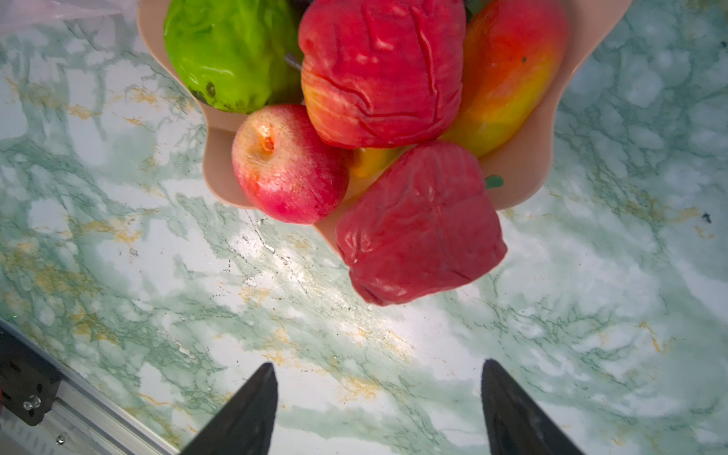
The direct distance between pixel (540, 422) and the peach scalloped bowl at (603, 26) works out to 159 mm.
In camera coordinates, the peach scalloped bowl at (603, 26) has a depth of 123 mm.
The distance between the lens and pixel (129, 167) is 266 mm.
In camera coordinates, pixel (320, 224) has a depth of 174 mm.
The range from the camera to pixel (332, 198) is 153 mm.
